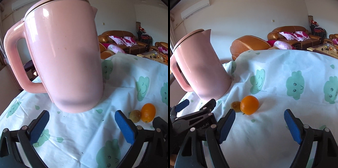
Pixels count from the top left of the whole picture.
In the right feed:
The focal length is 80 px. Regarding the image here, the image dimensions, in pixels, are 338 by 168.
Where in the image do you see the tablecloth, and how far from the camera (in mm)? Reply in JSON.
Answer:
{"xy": [284, 82], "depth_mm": 178}

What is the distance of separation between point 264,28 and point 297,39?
103.3 cm

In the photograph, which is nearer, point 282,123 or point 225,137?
point 225,137

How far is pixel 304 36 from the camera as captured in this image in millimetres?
1891

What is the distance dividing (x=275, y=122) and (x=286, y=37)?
2265 mm

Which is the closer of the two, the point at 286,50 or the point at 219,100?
the point at 286,50

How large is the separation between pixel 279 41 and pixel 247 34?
4.124ft

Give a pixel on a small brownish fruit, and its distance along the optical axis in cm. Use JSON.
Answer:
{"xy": [235, 106], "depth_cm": 15.7}

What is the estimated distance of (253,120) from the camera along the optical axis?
143 millimetres

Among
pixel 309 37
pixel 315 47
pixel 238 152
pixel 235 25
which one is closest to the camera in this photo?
pixel 238 152

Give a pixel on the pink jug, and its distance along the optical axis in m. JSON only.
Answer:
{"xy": [199, 70], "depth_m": 0.173}

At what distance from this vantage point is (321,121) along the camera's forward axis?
0.092 metres

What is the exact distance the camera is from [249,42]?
3.236ft

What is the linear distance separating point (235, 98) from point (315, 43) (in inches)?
118.41

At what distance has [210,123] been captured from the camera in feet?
0.302

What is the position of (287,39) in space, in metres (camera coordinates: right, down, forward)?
(0.856, -1.214, 1.735)

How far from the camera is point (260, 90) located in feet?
0.652

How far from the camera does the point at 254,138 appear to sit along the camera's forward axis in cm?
11.4

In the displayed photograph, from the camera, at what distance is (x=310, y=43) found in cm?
171.5

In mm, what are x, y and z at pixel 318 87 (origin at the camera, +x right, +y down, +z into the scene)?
(140, 6, 132)
